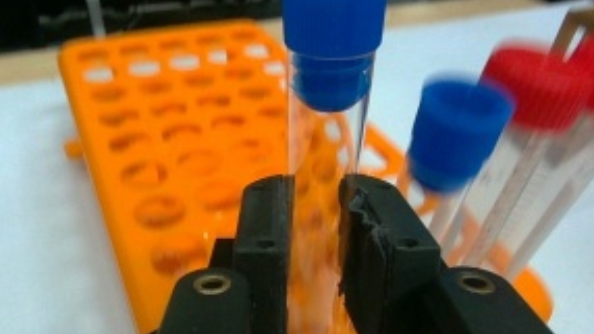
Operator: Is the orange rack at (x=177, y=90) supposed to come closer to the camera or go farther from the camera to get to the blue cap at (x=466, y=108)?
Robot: closer
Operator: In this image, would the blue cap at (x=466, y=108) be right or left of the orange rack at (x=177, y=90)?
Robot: right
